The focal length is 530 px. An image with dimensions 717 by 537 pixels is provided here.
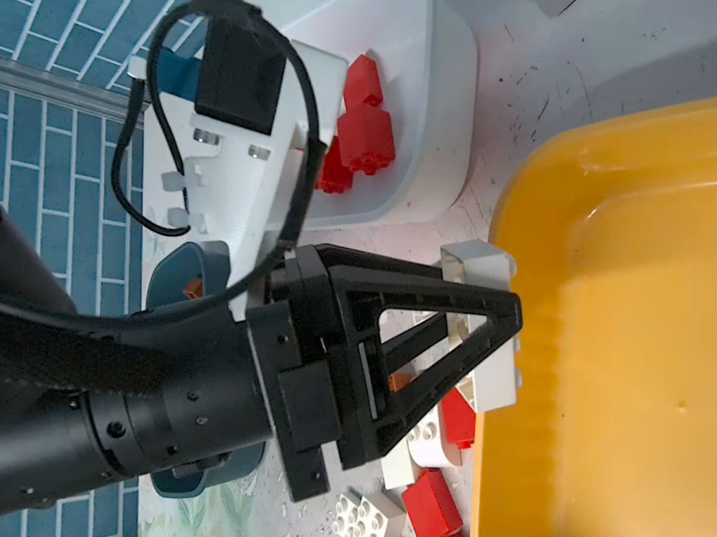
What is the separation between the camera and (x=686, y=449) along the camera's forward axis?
244 mm

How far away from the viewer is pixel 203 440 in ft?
0.610

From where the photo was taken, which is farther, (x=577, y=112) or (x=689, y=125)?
(x=577, y=112)

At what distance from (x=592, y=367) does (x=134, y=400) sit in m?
0.233

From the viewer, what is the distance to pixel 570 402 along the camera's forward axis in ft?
0.968

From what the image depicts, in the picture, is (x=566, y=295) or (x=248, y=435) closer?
(x=248, y=435)

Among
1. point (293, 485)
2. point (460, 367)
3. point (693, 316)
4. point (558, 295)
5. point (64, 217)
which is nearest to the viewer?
point (293, 485)

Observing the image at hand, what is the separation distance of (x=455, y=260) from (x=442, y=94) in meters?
0.166

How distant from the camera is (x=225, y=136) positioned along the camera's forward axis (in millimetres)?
221

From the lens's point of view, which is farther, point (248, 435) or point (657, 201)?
point (657, 201)

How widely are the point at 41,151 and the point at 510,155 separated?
2.635 feet

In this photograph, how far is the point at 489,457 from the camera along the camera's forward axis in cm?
26.9

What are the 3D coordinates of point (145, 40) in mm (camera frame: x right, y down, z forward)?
(-297, -303, 825)

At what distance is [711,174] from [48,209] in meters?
0.907

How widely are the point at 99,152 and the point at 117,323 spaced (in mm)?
871

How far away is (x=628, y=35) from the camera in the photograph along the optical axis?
296 mm

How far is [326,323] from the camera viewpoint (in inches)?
6.82

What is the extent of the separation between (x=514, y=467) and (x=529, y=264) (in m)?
0.106

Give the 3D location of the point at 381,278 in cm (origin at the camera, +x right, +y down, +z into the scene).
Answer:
(0.9, 0.4, 18.1)

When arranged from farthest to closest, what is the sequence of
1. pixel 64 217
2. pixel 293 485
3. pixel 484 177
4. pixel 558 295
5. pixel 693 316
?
pixel 64 217 → pixel 484 177 → pixel 558 295 → pixel 693 316 → pixel 293 485

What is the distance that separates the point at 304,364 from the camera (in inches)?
6.69

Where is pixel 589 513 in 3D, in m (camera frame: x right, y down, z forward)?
(0.132, 0.131, 0.279)

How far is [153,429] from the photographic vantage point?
7.13 inches
